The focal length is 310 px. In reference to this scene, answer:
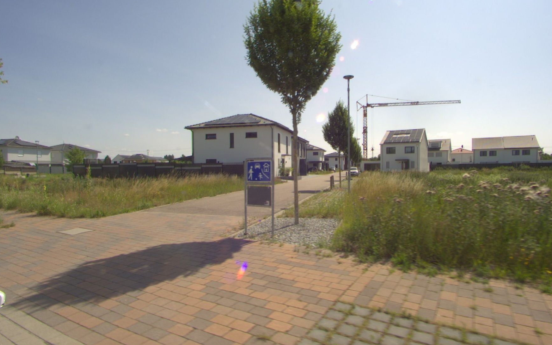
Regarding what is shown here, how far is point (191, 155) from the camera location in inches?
1537

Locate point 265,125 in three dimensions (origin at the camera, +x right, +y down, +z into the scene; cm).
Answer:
(-118, -522, 3578)

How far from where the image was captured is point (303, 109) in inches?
294

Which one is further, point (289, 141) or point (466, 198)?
point (289, 141)

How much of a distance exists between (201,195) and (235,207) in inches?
153

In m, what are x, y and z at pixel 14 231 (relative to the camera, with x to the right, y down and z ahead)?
(-6.47, 1.40, 7.75)

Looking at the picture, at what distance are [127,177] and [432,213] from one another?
122 ft

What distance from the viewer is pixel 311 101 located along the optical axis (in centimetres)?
787

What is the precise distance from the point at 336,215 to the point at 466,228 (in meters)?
4.92

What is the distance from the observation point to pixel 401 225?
199 inches

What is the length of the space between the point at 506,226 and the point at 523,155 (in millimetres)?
95879

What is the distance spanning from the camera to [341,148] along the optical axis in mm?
22303

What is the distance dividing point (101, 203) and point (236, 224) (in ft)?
20.3

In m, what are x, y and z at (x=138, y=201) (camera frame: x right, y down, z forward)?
(-5.00, 1.02, 11.30)

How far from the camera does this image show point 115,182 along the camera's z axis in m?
34.9

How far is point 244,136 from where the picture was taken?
37040 millimetres

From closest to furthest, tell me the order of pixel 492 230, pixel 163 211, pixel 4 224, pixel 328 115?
1. pixel 492 230
2. pixel 4 224
3. pixel 163 211
4. pixel 328 115

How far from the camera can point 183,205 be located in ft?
39.5

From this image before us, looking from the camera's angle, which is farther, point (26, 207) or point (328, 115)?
point (328, 115)

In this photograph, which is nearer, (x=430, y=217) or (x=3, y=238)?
(x=430, y=217)

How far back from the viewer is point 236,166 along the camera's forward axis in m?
33.5

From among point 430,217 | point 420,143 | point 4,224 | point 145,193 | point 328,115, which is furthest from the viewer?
point 420,143

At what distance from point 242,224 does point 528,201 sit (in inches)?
231
